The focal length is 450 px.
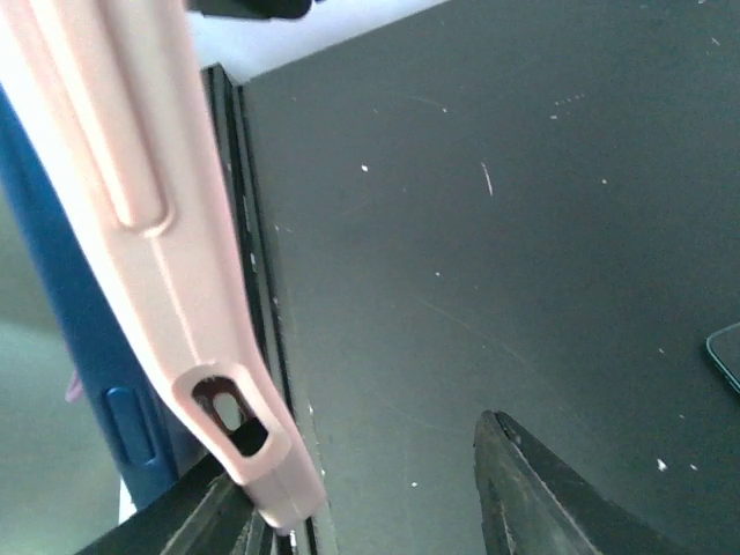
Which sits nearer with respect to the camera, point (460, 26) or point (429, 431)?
point (429, 431)

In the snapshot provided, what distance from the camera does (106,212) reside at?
0.135ft

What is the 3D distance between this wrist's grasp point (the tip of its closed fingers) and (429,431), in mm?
256

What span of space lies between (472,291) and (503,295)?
0.026 metres

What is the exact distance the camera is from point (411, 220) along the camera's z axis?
0.438m

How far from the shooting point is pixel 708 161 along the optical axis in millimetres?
390

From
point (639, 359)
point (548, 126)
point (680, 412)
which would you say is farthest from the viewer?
point (548, 126)

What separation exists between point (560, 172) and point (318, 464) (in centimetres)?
33.4

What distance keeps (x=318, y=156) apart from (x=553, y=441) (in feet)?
1.223

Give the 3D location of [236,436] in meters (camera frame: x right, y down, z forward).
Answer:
(-0.020, 0.024, 0.068)

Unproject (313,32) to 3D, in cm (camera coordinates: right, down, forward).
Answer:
(-7.7, -36.6, 66.9)

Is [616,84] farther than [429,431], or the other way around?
[616,84]

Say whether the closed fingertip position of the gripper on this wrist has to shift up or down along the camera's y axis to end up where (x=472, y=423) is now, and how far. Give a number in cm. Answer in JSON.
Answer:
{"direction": "down", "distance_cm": 7.3}

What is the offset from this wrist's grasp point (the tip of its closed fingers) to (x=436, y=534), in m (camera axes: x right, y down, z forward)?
(0.045, 0.138, 0.205)

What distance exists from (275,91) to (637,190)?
0.448 metres

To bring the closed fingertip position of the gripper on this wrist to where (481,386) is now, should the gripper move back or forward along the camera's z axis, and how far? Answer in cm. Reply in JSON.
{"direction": "forward", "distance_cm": 24.7}

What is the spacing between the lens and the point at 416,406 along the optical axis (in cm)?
34.7

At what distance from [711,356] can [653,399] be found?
0.050 meters

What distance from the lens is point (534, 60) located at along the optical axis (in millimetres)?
507

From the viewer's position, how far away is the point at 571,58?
494 millimetres

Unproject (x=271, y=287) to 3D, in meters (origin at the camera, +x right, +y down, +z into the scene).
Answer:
(-0.091, 0.008, 0.439)

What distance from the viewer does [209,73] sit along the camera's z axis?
2.171 feet

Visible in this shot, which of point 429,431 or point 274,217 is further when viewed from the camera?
point 274,217

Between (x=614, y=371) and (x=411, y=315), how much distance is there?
0.158 meters

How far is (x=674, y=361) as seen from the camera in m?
0.317

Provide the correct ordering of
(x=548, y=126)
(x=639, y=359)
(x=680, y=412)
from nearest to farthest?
(x=680, y=412), (x=639, y=359), (x=548, y=126)

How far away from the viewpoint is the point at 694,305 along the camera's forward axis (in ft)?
1.090
